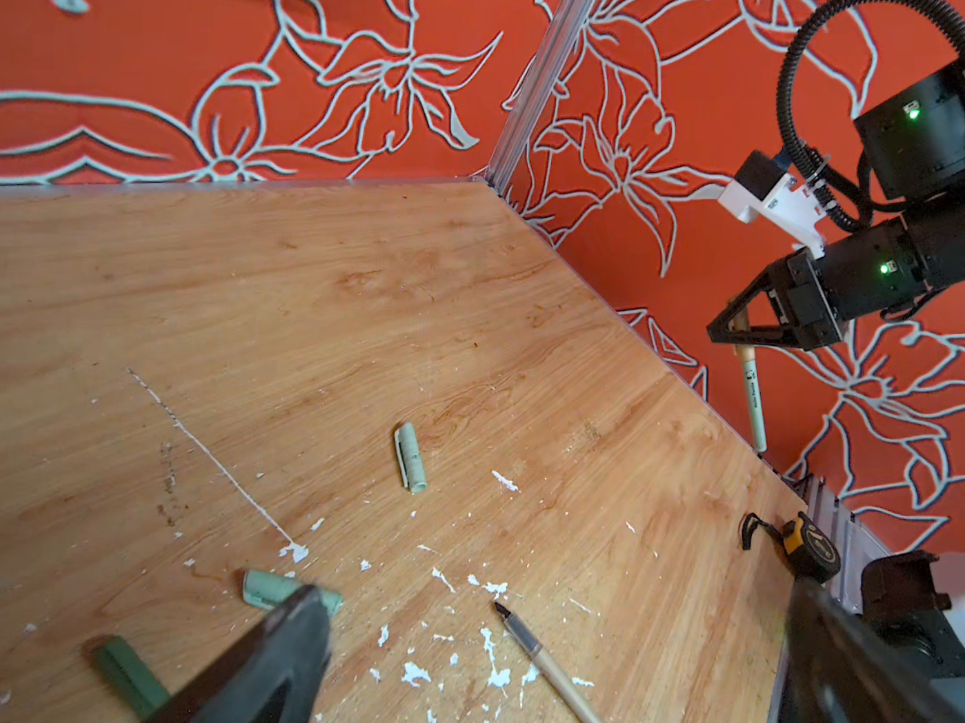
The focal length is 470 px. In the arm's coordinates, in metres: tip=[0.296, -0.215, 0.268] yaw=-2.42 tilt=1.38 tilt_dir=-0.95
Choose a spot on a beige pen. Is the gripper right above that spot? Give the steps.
Beige pen: at (542, 658)
Where the gripper would land: below the image
Error right in the image ≈ 0.125 m
Error up in the image ≈ 0.089 m
Image right, in the arm's axes = (cos(yaw), sin(yaw)) = (cos(-2.42), sin(-2.42)) = (-0.751, -0.661)
Image up, in the arm's axes = (-sin(yaw), cos(yaw)) = (0.661, -0.751)
Move = error right × image right + error up × image up = 0.125 × (-0.751, -0.661) + 0.089 × (0.661, -0.751) = (-0.035, -0.149) m
New position = tip + move = (0.296, -0.215) + (-0.035, -0.149) = (0.261, -0.364) m
Length of the move = √((-0.035)² + (-0.149)²) = 0.153 m
Lined up (within 0.02 m)? 0.153 ≥ 0.02, so no
